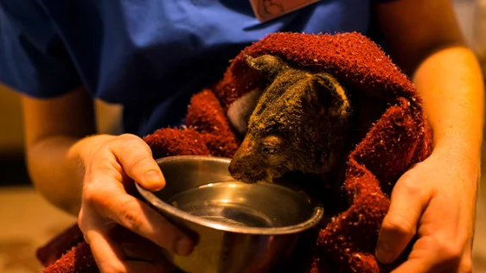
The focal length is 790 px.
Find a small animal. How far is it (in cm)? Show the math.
Position in the image: (292, 124)
Edge pixels: (258, 181), (322, 73)
Apparent span = √((322 − 258)² + (181 − 73)²) = 126 px
True span ≈ 9.2 cm
Depth = focal length × true span / apparent span = 790 × 9.2 / 126 = 57.7 cm
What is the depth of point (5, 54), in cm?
81.6
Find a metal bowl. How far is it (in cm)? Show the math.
Position in the image: (230, 218)
Edge pixels: (137, 187), (297, 238)
Apparent span = √((297 − 137)² + (238 − 187)²) = 168 px
True span ≈ 12.5 cm
Depth = focal length × true span / apparent span = 790 × 12.5 / 168 = 58.8 cm
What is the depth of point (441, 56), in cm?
73.0
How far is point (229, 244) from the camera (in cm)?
51.2
